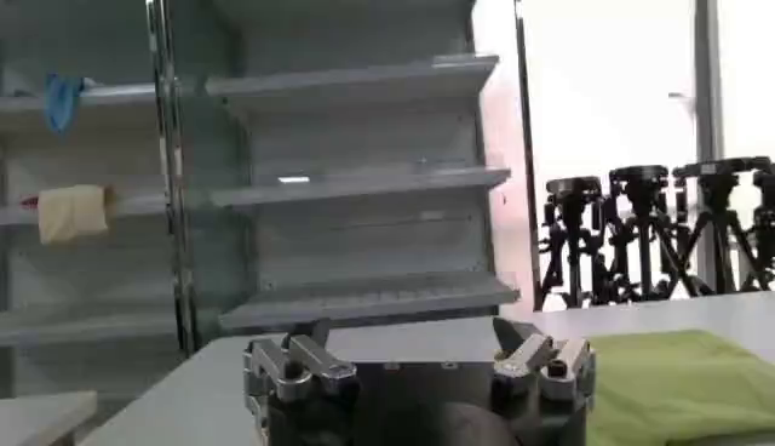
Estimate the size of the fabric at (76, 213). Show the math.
Actual span ≈ 18.4 cm
Endpoints: (39, 217), (105, 210)
Span in the image = √((105 − 39)² + (217 − 210)²) = 66 px
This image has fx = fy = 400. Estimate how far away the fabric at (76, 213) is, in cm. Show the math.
Depth = focal length × actual span / span in the image = 400 × 18.4 / 66 = 111.5 cm
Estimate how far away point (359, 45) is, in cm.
155.8
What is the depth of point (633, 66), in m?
1.75
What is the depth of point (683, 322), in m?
0.62
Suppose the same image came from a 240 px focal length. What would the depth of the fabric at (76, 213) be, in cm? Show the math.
Depth = focal length × actual span / span in the image = 240 × 18.4 / 66 = 66.9 cm
